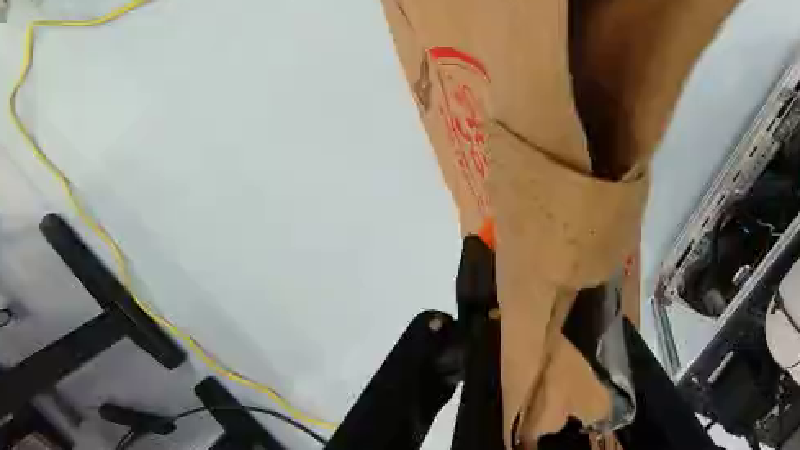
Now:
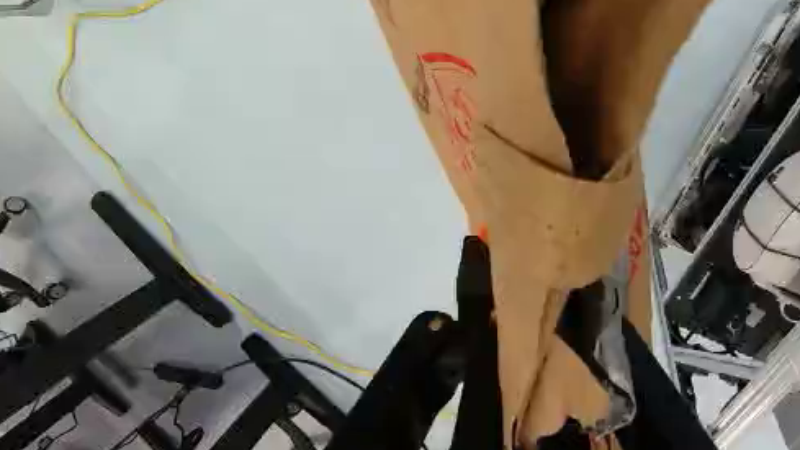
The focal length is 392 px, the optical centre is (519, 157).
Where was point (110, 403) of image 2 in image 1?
[53, 442]
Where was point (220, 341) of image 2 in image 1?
[171, 383]
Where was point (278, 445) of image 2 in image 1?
out of view
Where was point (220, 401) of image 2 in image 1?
[170, 449]
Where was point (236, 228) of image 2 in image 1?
[195, 261]
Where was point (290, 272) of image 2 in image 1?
[252, 312]
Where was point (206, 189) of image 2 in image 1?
[164, 217]
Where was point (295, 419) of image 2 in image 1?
out of view
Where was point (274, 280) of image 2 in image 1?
[234, 320]
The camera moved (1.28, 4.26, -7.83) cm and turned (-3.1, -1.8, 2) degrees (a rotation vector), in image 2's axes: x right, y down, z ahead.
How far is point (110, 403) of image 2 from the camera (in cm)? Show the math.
Match in image 1: (53, 442)
Lens distortion: too large to triangulate
Depth ≈ 170.3 cm
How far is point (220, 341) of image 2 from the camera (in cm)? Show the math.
Match in image 1: (171, 383)
Lens distortion: too large to triangulate
Depth ≈ 139.4 cm
